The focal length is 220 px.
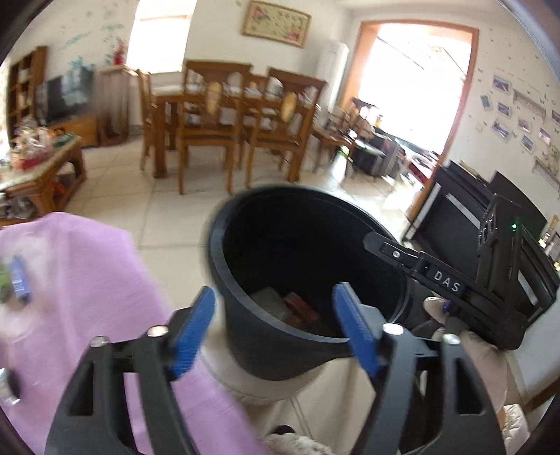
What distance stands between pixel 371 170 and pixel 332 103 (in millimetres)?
1266

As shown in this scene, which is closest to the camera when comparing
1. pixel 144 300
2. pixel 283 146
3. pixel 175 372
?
pixel 175 372

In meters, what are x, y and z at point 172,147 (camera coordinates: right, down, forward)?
(-1.209, -1.009, 2.188)

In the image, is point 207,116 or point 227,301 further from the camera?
point 207,116

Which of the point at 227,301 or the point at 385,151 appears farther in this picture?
the point at 385,151

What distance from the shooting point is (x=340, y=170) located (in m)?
2.80

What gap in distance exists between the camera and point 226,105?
1.35m

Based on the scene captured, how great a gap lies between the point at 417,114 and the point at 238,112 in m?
4.06

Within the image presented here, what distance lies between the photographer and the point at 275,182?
6.802 ft

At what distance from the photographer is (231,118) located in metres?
1.57

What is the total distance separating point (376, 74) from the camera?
2765 millimetres

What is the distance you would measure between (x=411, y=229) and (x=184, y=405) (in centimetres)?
214.2

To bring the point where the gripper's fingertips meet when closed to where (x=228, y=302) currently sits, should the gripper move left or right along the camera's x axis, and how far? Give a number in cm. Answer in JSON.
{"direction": "left", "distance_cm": 4.3}

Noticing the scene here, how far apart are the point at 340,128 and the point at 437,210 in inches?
66.11

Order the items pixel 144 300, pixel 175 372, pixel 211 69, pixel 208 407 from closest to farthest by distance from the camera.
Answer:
pixel 175 372 → pixel 208 407 → pixel 144 300 → pixel 211 69

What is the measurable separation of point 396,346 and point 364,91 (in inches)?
162.41

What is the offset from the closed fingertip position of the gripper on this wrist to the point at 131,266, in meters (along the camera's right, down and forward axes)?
(-0.141, -0.002, 0.047)

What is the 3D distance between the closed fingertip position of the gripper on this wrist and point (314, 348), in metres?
0.08

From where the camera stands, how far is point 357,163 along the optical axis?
8.612 ft

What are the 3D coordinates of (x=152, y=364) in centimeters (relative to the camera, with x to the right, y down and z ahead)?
(-4.1, 4.3, 5.4)

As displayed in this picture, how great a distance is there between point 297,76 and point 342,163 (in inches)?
78.80

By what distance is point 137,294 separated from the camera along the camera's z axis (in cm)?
15.7

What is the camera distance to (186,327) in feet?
0.26

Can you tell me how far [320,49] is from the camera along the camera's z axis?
8.387 ft

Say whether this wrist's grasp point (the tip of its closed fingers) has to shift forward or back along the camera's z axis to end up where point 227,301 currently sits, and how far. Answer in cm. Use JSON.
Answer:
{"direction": "forward", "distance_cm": 5.7}

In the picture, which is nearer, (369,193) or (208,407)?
(208,407)

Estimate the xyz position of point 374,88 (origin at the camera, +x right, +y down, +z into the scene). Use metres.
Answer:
(1.754, -2.599, 2.927)
